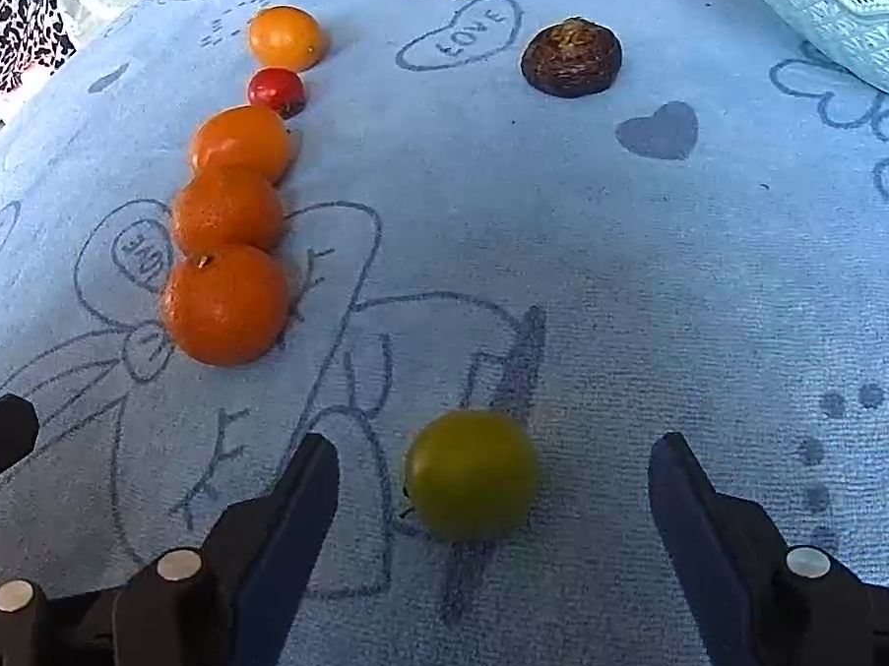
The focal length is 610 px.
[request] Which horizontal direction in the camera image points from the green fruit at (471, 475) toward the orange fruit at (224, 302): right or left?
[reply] left
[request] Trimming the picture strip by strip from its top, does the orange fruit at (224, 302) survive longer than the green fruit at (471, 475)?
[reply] no
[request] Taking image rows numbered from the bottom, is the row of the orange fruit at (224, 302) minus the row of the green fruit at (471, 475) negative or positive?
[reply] positive
